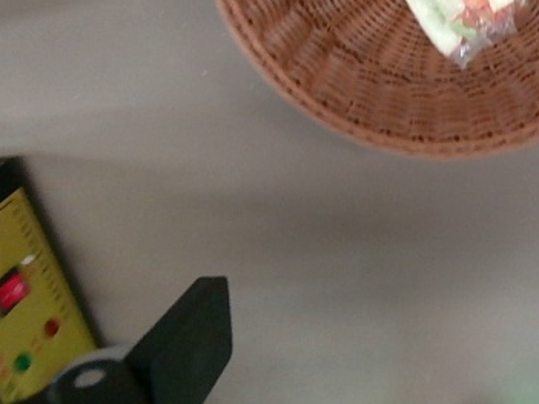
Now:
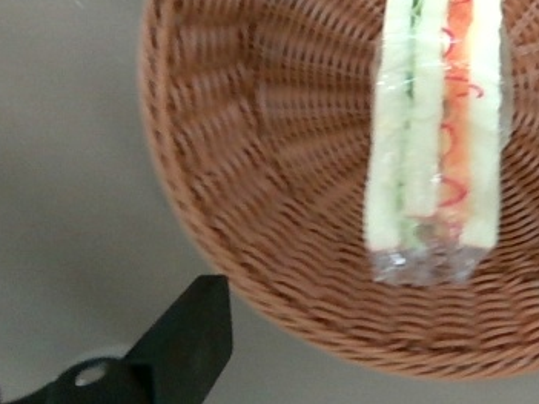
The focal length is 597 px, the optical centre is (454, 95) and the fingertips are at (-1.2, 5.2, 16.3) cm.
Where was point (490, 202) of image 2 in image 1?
out of view
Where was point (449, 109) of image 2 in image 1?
out of view
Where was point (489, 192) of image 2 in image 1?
out of view
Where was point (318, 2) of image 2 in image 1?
out of view
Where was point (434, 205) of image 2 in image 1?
[462, 3]
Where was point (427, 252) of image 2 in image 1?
[478, 31]
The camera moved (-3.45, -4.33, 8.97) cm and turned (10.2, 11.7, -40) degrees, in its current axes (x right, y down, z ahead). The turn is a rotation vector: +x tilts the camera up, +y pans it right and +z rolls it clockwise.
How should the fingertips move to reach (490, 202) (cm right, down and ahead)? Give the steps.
Match in image 1: out of view, so can't triangulate
Estimated depth ≈ 21.7 cm
Right of the camera = (x − centre x) × depth ÷ focal length = (490 − 454) × 21.7 ÷ 597 = 1.3 cm
Down from the camera = (y − centre y) × depth ÷ focal length = (202 − 95) × 21.7 ÷ 597 = 3.9 cm
Offset = (right, down, depth) − fingertips = (1.3, 3.9, 21.7) − (-1.2, 5.2, 16.3) = (2.5, -1.3, 5.4) cm
If I closed now, would that point be between the fingertips? no
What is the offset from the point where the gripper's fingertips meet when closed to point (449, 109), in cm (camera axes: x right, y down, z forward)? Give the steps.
Match in image 1: out of view, so can't triangulate
Estimated depth ≈ 23.0 cm
Right of the camera = (x − centre x) × depth ÷ focal length = (449 − 454) × 23.0 ÷ 597 = -0.2 cm
Down from the camera = (y − centre y) × depth ÷ focal length = (109 − 95) × 23.0 ÷ 597 = 0.5 cm
Offset = (right, down, depth) − fingertips = (-0.2, 0.5, 23.0) − (-1.2, 5.2, 16.3) = (1.0, -4.7, 6.7) cm
If I closed now, would that point be between the fingertips? no
